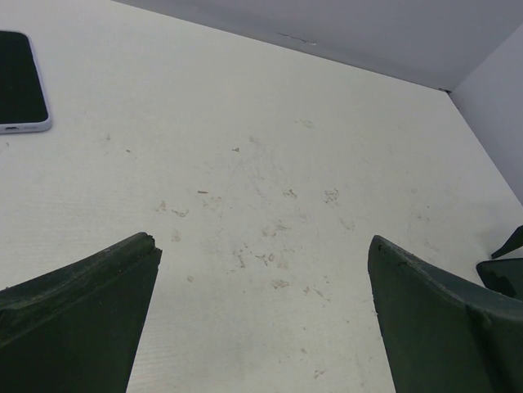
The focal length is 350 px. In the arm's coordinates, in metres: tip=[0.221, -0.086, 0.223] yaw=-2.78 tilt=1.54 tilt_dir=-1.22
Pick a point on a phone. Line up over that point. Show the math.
Phone: at (2, 100)
Going straight down, the gripper lands at: (160, 356)
Error right in the image ≈ -0.212 m
Error up in the image ≈ 0.223 m
Image right, in the arm's axes = (cos(yaw), sin(yaw)) = (cos(-2.78), sin(-2.78)) = (-0.935, -0.354)
Image up, in the arm's axes = (-sin(yaw), cos(yaw)) = (0.354, -0.935)
Move = error right · image right + error up · image up = -0.212 · (-0.935, -0.354) + 0.223 · (0.354, -0.935) = (0.277, -0.133) m
Goal = tip + move = (0.221, -0.086) + (0.277, -0.133) = (0.498, -0.219) m
Distance to move = √(0.277² + (-0.133)²) = 0.307 m
Lined up already (within 0.02 m)? 0.307 ≥ 0.02, so no
